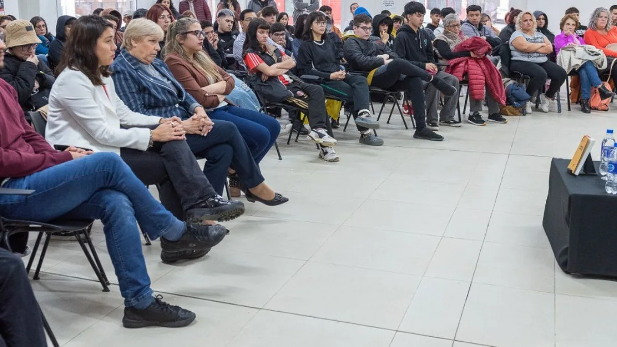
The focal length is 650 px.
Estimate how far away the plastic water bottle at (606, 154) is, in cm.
327.1
